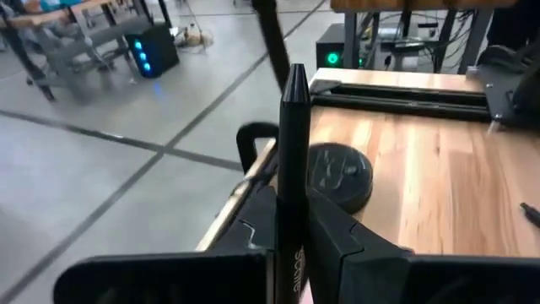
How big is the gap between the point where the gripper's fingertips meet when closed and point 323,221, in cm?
3.5

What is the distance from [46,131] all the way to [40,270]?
1.686m

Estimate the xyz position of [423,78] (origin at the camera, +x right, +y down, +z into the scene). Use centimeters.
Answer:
(33.4, -16.8, 59.8)

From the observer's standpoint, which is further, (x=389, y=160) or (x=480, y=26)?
(x=480, y=26)

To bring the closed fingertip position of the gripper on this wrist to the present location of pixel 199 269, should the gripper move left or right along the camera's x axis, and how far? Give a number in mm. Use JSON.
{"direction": "left", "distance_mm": 19}

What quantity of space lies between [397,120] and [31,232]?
80.35 inches

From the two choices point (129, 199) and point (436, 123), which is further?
point (129, 199)

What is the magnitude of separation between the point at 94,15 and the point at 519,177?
4266mm

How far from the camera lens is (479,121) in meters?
0.461

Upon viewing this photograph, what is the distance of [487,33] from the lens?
125.1cm

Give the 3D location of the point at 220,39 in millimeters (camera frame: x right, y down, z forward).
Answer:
(-748, -1680, 3979)

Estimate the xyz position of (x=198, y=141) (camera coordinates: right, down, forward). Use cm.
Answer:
(-55.8, -9.8, 208.7)

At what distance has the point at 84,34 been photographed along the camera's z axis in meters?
2.812

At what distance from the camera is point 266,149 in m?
0.460

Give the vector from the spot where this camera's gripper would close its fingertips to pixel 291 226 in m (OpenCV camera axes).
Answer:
(-0.004, 0.004, -0.022)

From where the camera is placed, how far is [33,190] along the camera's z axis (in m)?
1.889

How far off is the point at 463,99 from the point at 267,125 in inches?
14.46

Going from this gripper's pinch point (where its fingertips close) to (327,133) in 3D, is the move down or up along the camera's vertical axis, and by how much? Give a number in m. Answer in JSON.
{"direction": "up", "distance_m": 0.058}

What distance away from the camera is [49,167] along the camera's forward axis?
6.836ft

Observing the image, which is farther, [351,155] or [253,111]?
[253,111]

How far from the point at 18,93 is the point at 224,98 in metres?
2.794

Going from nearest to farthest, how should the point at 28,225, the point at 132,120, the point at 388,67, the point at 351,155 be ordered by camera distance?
the point at 351,155
the point at 28,225
the point at 388,67
the point at 132,120

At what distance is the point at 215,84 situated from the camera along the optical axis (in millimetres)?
2828

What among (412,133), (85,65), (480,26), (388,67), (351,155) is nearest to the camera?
(351,155)

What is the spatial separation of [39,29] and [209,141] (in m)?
2.017

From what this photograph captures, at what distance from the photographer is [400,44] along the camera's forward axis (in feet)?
7.075

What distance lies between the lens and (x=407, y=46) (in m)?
2.108
